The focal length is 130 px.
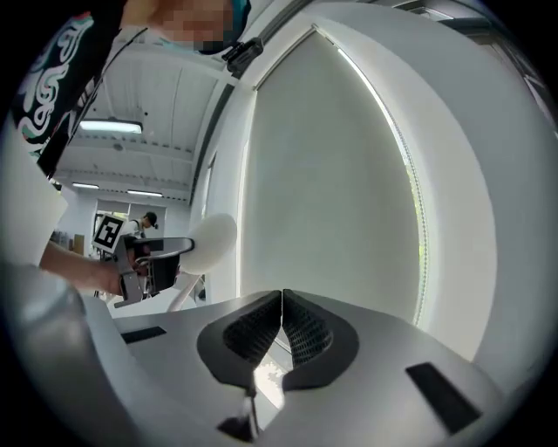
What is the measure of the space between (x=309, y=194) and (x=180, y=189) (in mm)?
4731

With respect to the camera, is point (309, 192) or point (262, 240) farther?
point (262, 240)

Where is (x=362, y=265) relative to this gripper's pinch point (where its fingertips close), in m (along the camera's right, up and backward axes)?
(0.196, -0.045, -0.163)

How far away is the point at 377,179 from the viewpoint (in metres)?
0.252

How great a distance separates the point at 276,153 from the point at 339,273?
1.802 ft

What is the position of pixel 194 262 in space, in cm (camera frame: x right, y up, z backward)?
(-14.9, -6.7, -20.0)

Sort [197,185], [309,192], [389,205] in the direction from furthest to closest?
[197,185]
[309,192]
[389,205]

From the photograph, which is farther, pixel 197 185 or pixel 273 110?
pixel 197 185

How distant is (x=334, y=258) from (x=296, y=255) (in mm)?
135

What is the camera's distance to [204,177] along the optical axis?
2.300 m

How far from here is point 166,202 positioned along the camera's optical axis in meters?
4.376

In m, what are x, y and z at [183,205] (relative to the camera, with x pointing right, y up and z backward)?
(-4.106, 0.761, -4.807)

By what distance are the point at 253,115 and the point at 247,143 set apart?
0.307 m

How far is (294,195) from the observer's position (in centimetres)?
45.9

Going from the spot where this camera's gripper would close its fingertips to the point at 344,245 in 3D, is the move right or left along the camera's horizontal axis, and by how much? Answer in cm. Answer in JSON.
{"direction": "right", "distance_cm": 16.7}

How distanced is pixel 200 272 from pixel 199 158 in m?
3.058

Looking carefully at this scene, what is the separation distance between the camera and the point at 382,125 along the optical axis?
233 mm

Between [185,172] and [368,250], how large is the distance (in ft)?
13.400

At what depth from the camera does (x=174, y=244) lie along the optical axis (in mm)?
181

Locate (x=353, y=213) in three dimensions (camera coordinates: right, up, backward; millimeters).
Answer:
(177, 25, -296)

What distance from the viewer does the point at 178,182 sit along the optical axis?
3.405 meters

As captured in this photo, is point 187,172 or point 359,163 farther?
point 187,172

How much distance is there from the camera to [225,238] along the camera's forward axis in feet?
0.737

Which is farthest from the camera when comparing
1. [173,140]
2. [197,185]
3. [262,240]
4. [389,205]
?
[197,185]

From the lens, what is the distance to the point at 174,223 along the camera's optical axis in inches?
178.60

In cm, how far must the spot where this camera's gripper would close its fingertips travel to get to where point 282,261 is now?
38.3

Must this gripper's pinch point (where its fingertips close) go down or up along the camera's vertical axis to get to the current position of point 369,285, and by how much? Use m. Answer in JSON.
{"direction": "down", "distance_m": 0.087}
